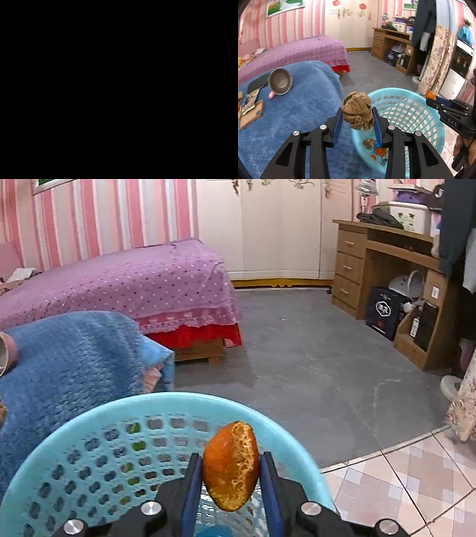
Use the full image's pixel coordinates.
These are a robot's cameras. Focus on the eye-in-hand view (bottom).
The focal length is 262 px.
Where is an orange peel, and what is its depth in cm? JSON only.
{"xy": [229, 465], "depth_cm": 11.1}
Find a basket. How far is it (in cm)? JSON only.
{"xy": [29, 478], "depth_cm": 16.7}
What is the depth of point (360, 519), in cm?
59.2
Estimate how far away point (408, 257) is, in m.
1.070
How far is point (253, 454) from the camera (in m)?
0.115
